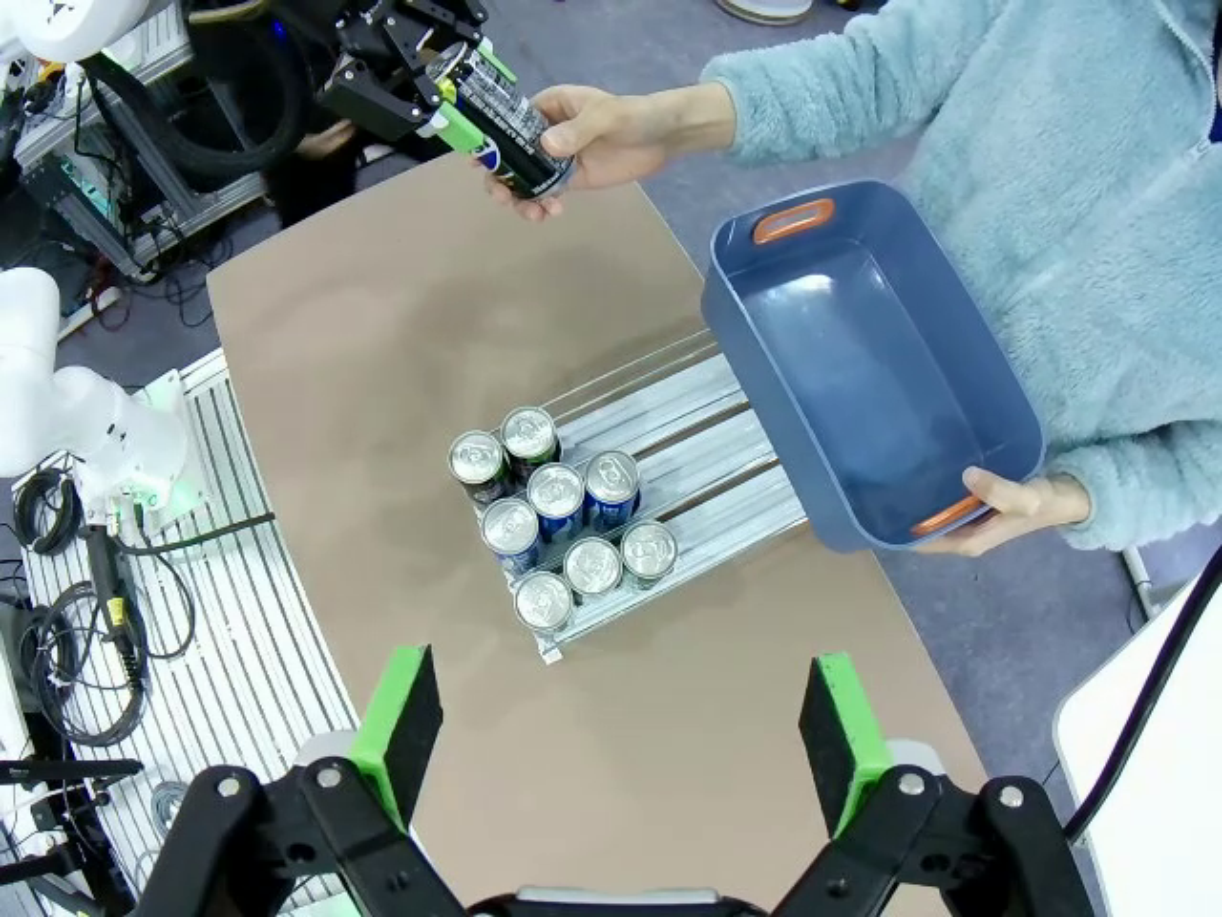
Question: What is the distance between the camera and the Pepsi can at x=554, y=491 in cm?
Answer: about 61.2cm

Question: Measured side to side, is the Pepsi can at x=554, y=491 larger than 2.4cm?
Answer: yep

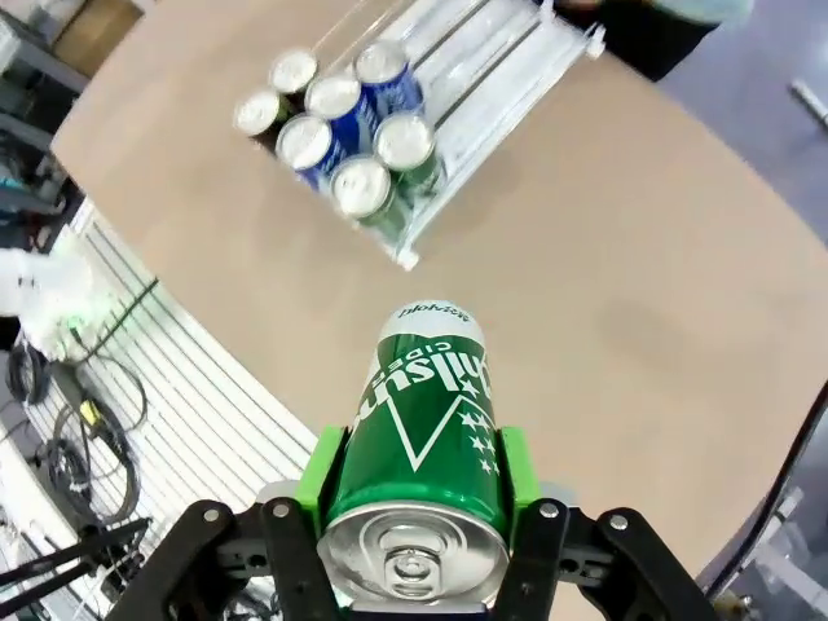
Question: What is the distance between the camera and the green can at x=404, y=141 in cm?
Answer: about 37.3cm

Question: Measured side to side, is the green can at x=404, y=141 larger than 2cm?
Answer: yep

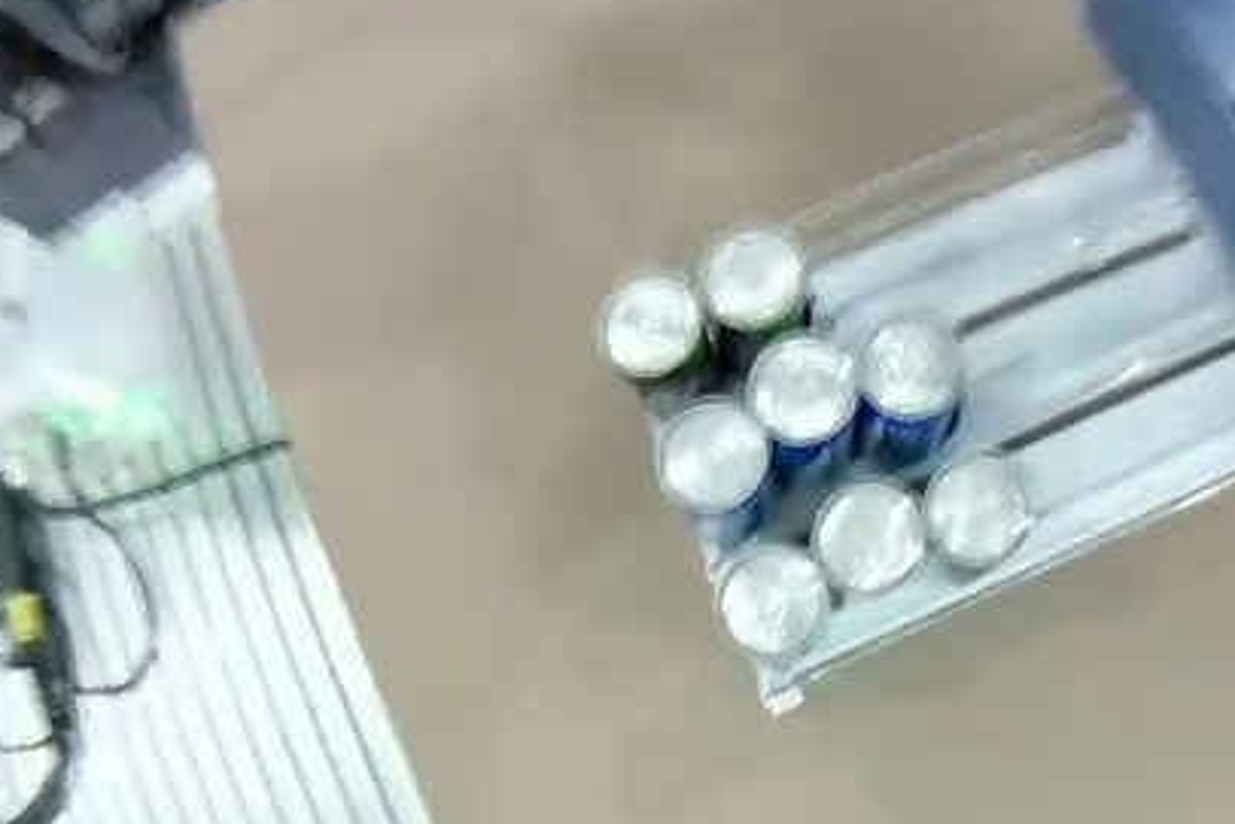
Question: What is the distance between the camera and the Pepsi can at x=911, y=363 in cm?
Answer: about 50.1cm

